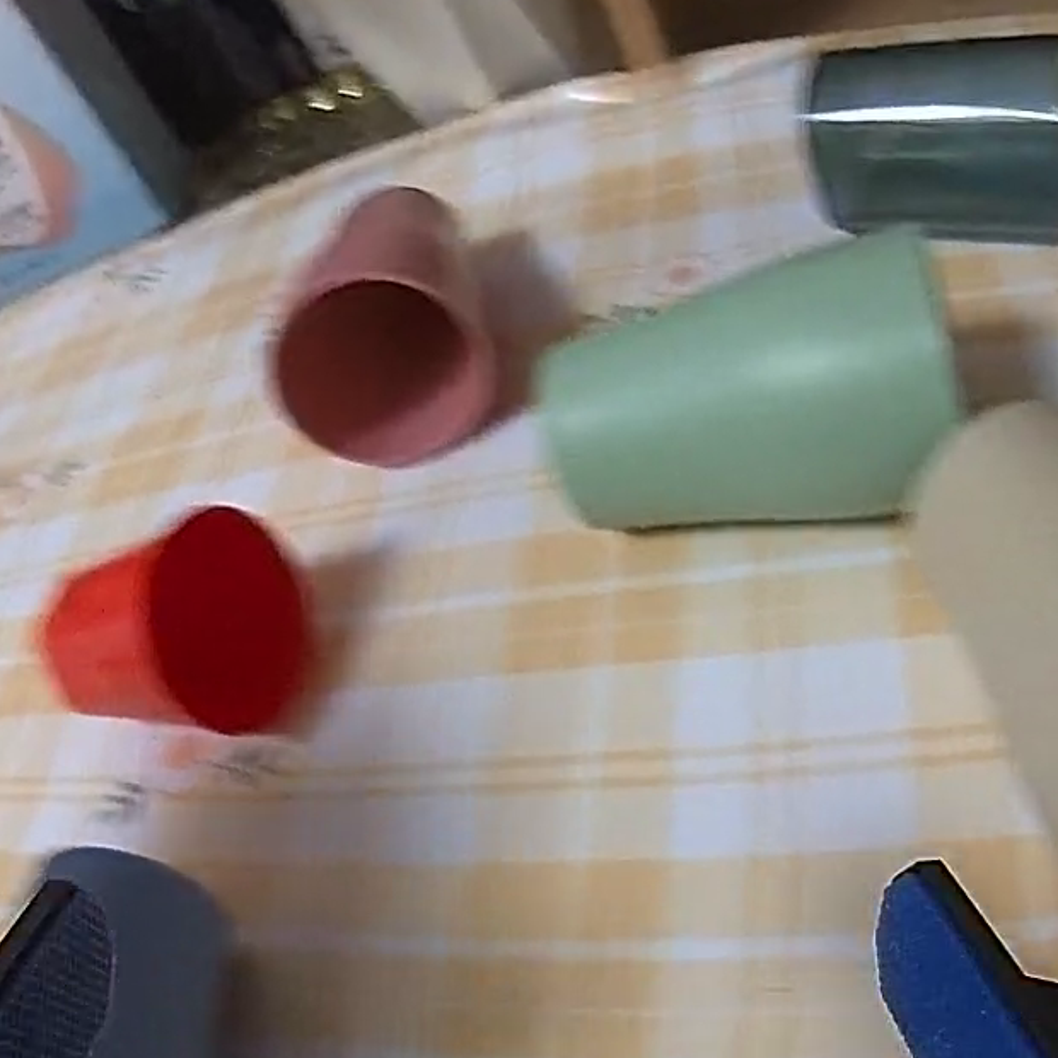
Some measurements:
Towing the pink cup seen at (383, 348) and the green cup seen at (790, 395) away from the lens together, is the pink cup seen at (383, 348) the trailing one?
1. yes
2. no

2

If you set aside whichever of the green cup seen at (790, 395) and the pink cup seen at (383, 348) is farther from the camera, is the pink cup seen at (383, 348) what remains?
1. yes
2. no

2

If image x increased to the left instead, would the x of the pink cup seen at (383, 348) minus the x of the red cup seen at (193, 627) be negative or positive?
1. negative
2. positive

1

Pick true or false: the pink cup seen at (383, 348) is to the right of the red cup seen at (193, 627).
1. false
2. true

2

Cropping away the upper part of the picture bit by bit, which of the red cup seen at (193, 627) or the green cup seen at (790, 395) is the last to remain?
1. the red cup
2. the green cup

1

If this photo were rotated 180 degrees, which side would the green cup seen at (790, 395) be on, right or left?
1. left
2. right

1

